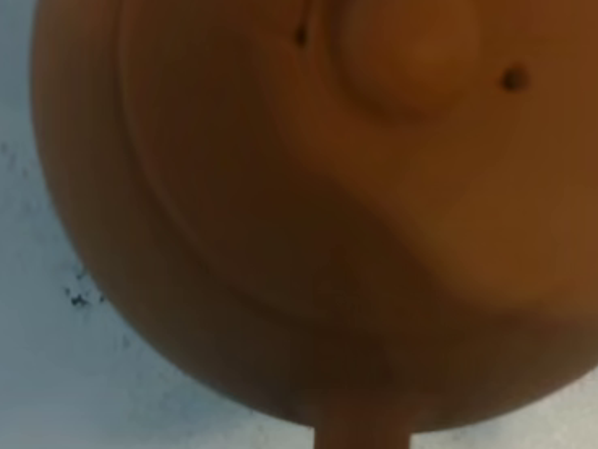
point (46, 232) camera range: 16.1 cm
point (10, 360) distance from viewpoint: 16.5 cm
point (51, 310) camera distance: 16.3 cm
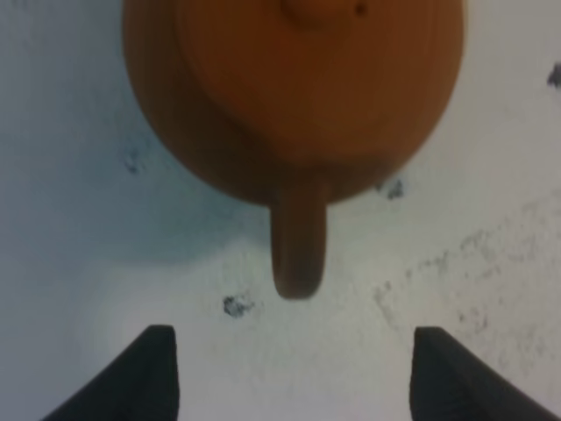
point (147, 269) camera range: 18.3 cm
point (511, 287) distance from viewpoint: 18.7 cm
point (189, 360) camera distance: 18.7 cm
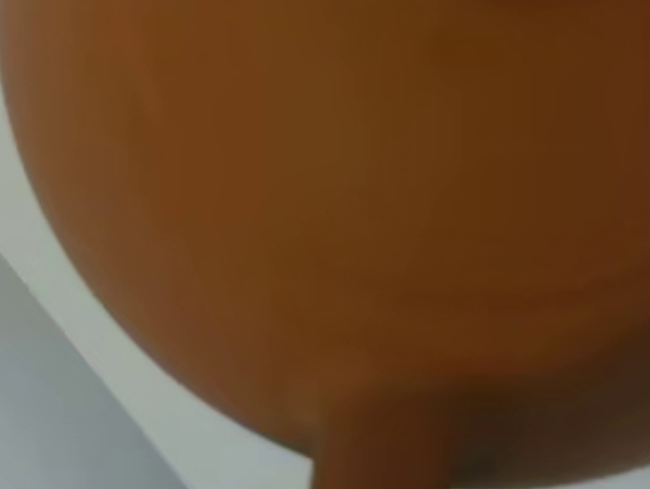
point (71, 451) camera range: 47.9 cm
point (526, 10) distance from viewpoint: 9.7 cm
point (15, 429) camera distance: 47.8 cm
